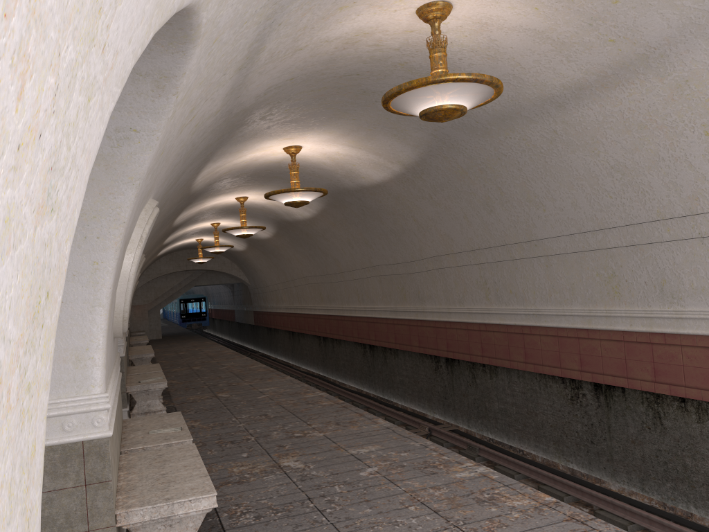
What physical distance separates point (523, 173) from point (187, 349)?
16.6 meters

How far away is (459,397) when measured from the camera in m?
11.3

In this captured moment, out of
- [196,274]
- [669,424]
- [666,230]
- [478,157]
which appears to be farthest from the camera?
[196,274]

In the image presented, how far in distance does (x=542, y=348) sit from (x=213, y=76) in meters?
6.45

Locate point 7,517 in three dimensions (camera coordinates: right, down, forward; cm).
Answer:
(-45, 32, 79)

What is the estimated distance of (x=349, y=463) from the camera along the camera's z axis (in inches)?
240

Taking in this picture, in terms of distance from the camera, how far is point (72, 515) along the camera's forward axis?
11.7 feet

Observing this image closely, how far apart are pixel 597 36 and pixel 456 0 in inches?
50.4

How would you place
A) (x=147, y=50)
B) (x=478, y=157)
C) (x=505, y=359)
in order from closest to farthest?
(x=147, y=50), (x=478, y=157), (x=505, y=359)

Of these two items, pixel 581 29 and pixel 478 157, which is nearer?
pixel 581 29

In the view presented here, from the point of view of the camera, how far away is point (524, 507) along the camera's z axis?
4584 mm

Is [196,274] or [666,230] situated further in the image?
[196,274]

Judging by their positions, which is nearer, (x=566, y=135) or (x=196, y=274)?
(x=566, y=135)

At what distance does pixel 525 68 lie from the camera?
6048 mm

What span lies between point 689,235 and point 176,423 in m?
5.50

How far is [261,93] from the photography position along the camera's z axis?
6007 millimetres

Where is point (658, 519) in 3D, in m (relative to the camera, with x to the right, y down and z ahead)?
(3.02, 2.52, 6.10)

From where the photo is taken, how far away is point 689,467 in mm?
6599

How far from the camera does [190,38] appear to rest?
2.60 m

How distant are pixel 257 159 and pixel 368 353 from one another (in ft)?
22.9

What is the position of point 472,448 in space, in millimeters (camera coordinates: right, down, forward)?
(1812, 2801, 9427)

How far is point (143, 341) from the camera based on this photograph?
68.1ft

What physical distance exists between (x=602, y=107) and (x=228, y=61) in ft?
12.7
